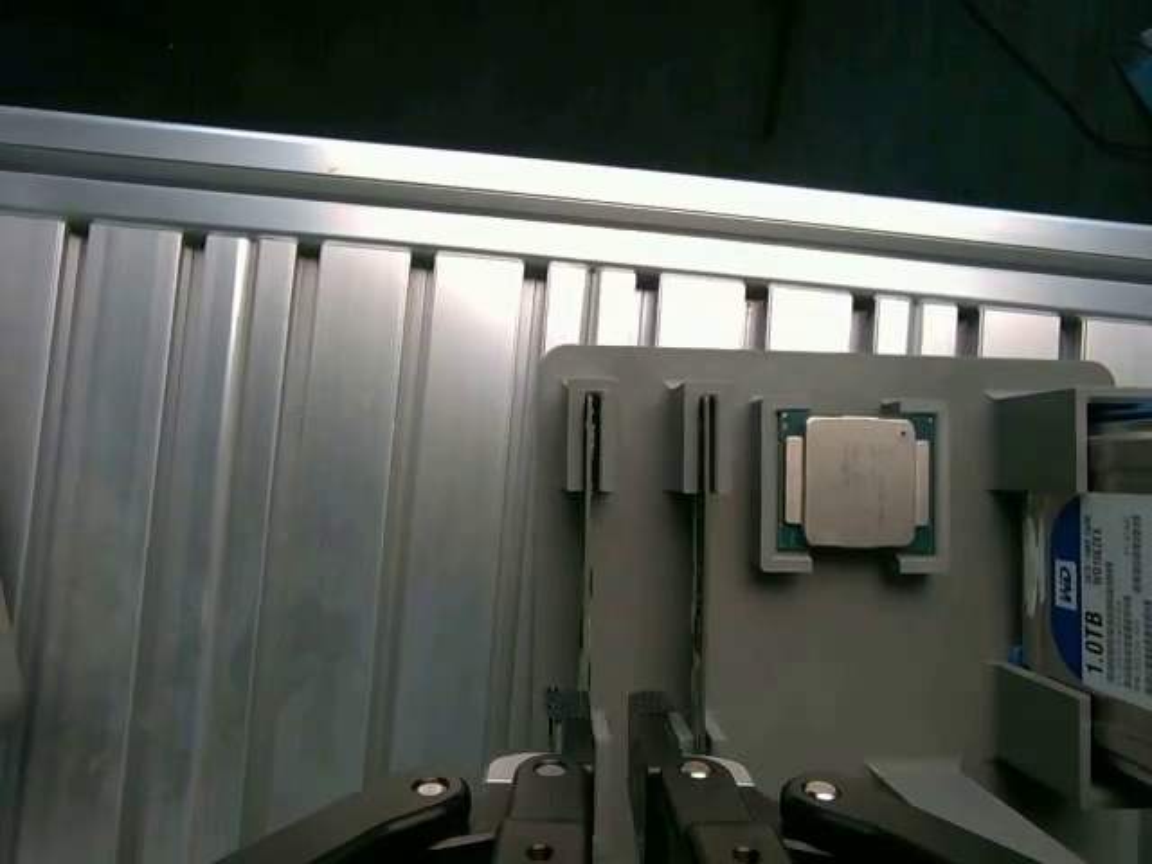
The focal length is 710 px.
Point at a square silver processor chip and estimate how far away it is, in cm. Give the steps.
Location: (857, 458)
Endpoints: (859, 418), (859, 548)
Span in the image = 548 − 418 = 130 px
Physical span ≈ 4.2 cm
Depth = focal length × physical span / span in the image = 710 × 4.2 / 130 = 22.9 cm
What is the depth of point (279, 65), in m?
1.091
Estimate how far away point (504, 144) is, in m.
1.107
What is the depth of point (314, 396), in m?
0.244
